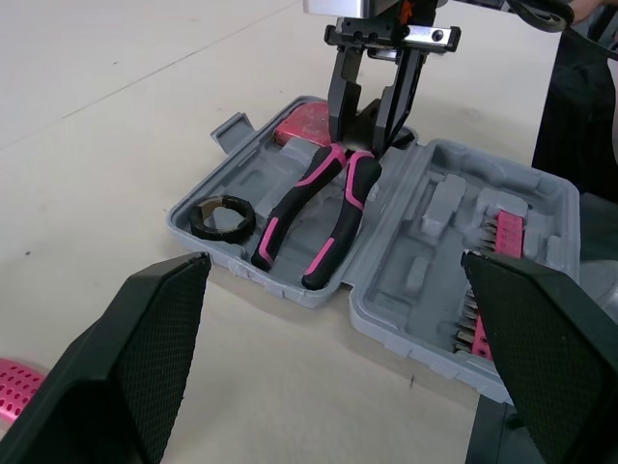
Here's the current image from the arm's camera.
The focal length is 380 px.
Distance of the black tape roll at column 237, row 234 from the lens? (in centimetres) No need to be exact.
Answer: 25
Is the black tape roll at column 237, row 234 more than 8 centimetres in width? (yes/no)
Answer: No
